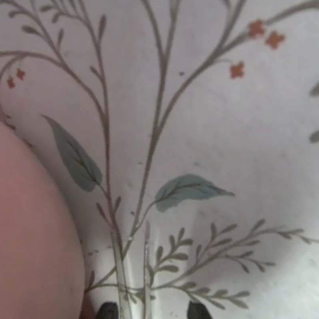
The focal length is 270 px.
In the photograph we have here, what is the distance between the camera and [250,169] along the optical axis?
0.265ft

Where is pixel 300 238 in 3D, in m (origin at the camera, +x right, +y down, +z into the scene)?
(0.043, 0.022, 0.082)

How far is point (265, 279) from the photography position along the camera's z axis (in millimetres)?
91

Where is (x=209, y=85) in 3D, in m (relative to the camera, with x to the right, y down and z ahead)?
(0.014, -0.020, 0.077)

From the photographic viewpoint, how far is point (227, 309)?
10.2 cm

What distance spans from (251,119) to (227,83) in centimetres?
1.1

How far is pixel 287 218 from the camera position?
0.082m

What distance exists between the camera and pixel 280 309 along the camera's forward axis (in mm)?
93

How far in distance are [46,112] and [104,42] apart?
3.6 cm

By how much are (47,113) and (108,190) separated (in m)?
0.036

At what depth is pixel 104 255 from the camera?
0.117 metres

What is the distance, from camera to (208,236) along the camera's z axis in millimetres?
94

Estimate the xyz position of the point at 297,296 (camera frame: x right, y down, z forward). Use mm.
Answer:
(46, 42, 89)

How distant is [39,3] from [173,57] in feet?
0.160

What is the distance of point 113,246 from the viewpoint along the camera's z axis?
0.113m

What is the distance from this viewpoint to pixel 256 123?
7.6cm

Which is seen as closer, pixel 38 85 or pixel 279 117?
pixel 279 117

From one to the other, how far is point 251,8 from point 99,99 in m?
0.052

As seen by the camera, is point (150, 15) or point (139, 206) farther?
point (139, 206)

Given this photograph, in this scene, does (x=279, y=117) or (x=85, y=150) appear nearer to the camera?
(x=279, y=117)

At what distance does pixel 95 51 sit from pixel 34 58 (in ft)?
0.085
